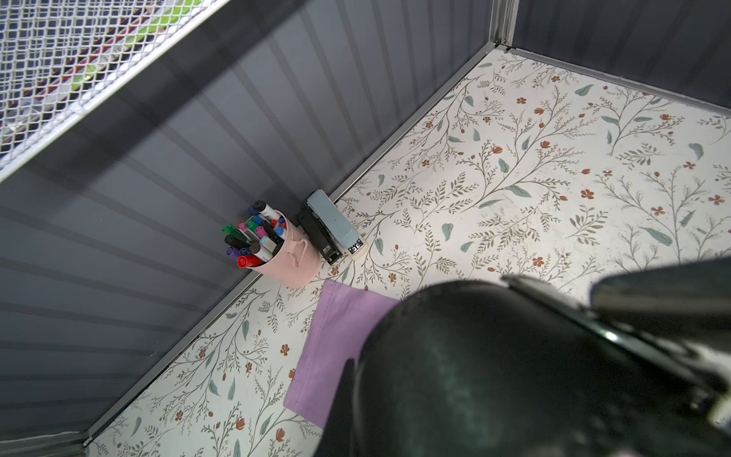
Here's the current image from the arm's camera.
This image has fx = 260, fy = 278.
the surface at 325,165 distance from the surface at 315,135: 0.066 metres.
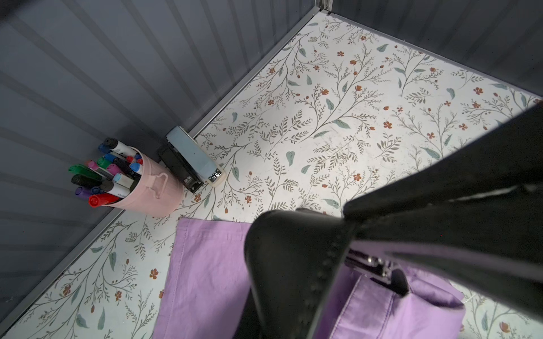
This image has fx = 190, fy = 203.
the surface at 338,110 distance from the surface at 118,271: 0.537 metres.
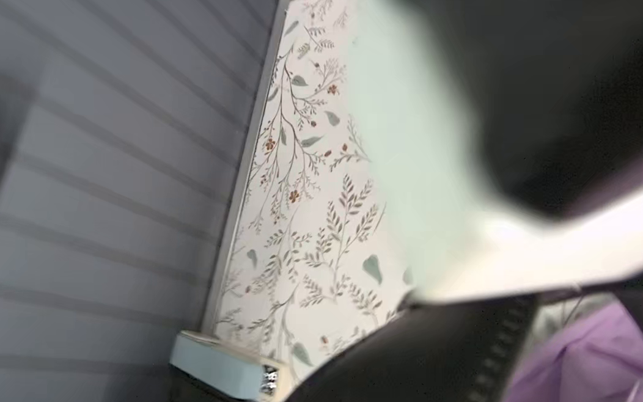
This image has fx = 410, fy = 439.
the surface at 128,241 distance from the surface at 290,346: 0.219 metres.
